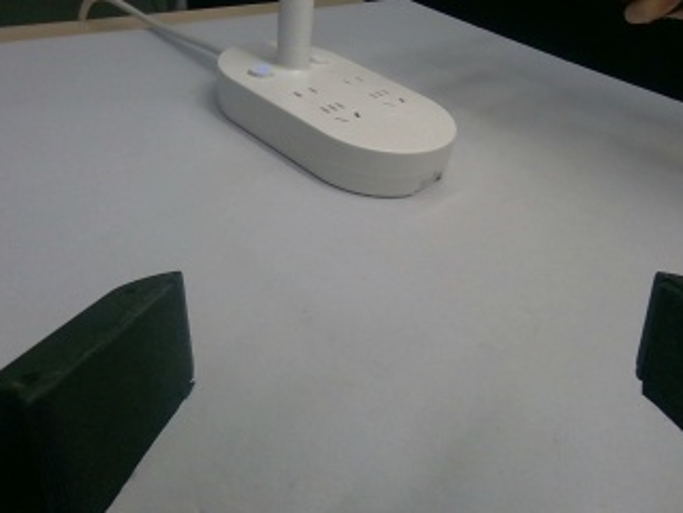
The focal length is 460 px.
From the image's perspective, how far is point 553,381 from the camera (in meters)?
0.187

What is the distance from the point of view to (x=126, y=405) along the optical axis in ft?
0.242

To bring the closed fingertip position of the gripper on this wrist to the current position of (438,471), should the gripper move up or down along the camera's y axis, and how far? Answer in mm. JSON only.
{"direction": "down", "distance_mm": 65}

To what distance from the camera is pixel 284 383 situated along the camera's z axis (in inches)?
6.82

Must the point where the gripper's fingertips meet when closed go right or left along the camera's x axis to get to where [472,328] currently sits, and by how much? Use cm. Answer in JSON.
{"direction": "right", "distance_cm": 4.2}

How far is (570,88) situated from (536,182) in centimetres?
21.2

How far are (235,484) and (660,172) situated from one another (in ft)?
1.210

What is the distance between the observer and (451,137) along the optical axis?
27.2 centimetres

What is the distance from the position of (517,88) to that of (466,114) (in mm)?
98

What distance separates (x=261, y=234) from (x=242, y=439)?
106mm

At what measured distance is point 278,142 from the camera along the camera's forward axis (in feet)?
0.933

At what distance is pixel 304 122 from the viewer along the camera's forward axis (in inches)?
10.37

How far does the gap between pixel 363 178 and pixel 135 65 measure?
0.219 meters

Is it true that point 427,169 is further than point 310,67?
No

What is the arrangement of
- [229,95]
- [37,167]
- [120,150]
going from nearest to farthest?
[37,167]
[120,150]
[229,95]

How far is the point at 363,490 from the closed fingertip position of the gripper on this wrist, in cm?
7.6

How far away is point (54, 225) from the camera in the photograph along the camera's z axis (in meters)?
0.221

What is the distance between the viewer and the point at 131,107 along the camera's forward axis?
31.1 cm

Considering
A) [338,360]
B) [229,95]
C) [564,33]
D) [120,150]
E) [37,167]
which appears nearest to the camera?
[338,360]

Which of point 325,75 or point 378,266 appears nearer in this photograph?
point 378,266

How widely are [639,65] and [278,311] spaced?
21.72 inches

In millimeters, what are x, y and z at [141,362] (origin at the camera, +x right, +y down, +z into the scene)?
(-32, 17, 77)

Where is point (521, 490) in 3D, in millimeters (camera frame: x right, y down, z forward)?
(61, 79, 152)

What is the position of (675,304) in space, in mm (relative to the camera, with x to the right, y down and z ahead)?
(57, 8, 75)

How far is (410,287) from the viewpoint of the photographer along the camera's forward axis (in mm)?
218

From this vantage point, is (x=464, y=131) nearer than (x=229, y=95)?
No

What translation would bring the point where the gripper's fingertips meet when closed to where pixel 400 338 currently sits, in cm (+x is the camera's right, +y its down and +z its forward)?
(0.8, 2.7, 8.2)
